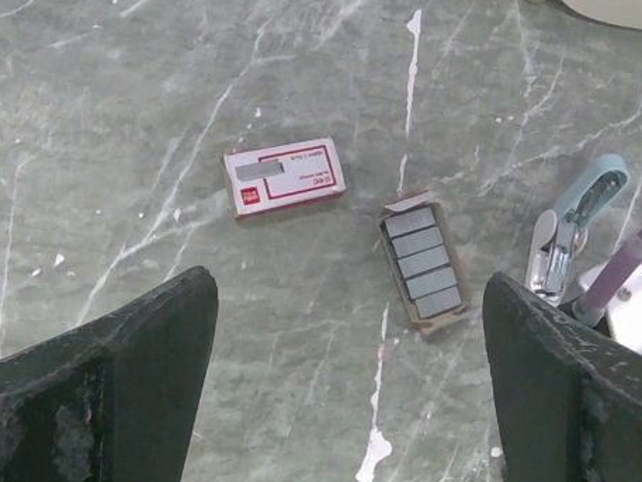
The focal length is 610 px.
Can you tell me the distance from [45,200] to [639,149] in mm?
422

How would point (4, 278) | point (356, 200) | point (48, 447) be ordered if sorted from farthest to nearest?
point (356, 200) > point (4, 278) > point (48, 447)

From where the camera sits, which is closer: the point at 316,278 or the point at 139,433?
the point at 139,433

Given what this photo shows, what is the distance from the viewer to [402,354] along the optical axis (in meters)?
0.383

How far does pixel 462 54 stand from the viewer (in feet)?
1.421

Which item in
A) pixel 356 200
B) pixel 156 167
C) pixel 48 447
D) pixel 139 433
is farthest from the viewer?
pixel 356 200

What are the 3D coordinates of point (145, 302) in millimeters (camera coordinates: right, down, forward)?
(-33, 12, 121)

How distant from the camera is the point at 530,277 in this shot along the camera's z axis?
40.9cm

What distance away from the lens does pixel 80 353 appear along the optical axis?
9.4 centimetres

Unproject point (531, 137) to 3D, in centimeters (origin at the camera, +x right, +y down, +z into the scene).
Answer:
(15.6, -7.7, 43.4)

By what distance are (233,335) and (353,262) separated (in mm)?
86

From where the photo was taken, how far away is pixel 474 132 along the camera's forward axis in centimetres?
42.4

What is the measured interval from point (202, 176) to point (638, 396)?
0.326 meters

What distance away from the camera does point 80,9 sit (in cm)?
37.5

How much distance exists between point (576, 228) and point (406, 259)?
124mm

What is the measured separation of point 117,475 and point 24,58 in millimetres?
333

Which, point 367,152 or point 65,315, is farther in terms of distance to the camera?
point 367,152

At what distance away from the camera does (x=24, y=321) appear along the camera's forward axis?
339 millimetres

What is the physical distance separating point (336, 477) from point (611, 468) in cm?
31.2

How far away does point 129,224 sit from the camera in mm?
360

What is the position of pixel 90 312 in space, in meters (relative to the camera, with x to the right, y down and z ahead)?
(-0.126, 0.039, 0.347)

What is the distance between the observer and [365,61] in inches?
16.28

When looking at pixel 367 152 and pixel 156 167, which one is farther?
pixel 367 152
